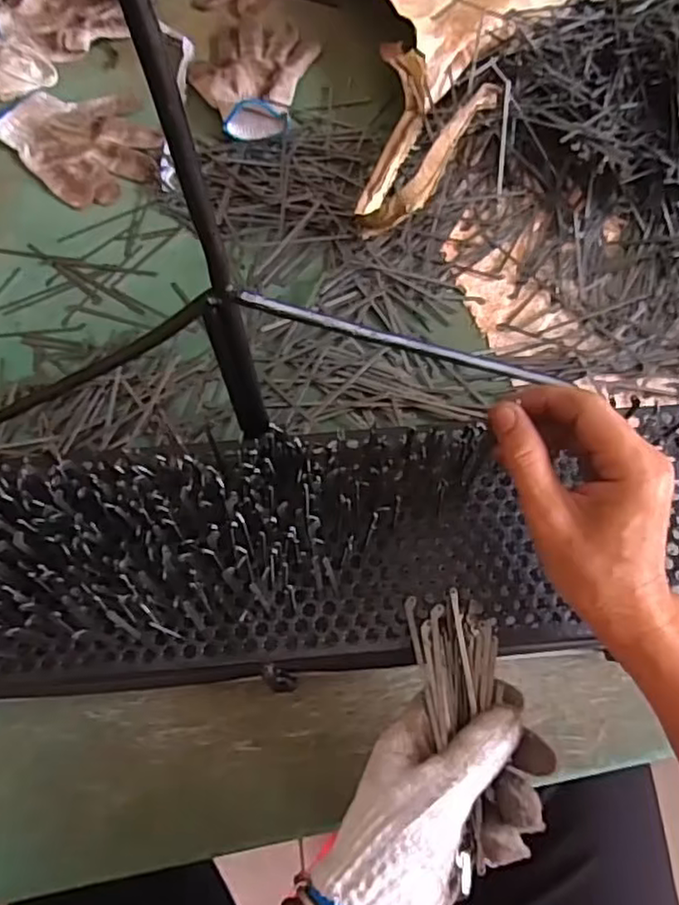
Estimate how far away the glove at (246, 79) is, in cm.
69.9
